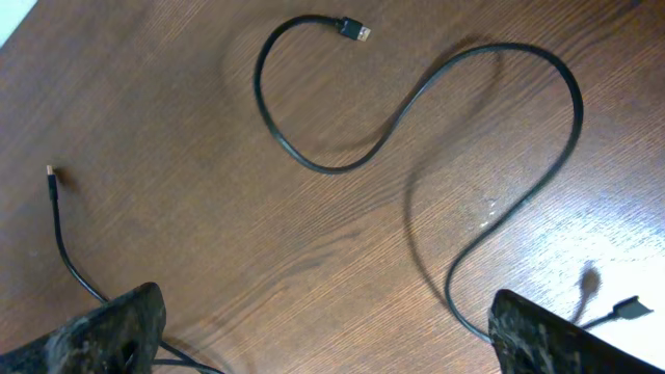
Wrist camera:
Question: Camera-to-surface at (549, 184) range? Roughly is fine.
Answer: 0.29 meters.

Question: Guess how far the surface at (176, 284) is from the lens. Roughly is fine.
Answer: 0.37 meters.

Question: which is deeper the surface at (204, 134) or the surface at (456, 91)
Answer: The surface at (204, 134).

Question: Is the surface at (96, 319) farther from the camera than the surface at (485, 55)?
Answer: No.

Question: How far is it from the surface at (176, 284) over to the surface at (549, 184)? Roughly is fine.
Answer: 0.39 meters.

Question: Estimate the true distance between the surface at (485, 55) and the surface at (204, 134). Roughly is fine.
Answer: 0.28 meters.

